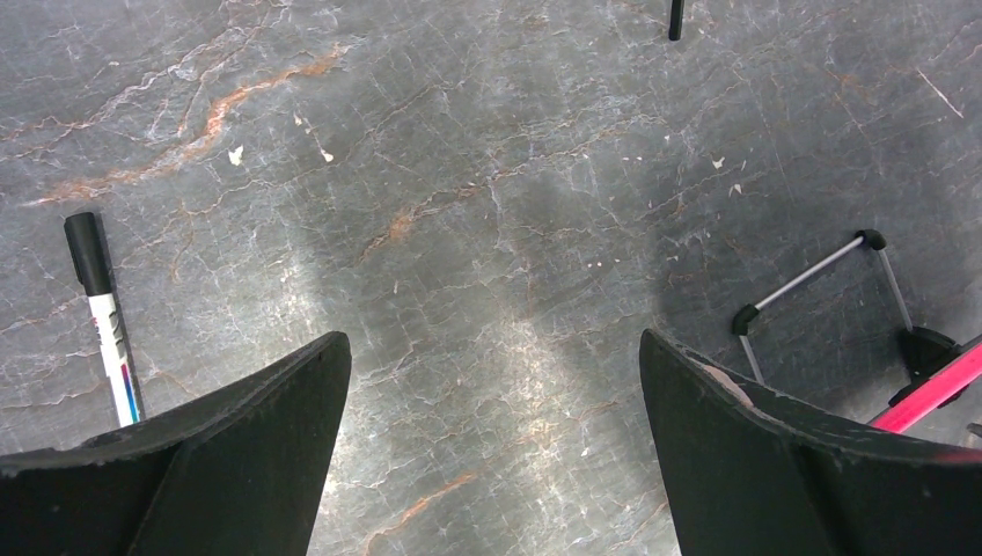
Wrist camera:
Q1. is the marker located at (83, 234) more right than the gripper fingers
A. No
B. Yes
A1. A

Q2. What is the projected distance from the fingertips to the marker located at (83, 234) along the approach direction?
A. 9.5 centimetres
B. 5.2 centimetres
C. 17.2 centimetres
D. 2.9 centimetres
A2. A

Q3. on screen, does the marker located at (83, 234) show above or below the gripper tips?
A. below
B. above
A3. B

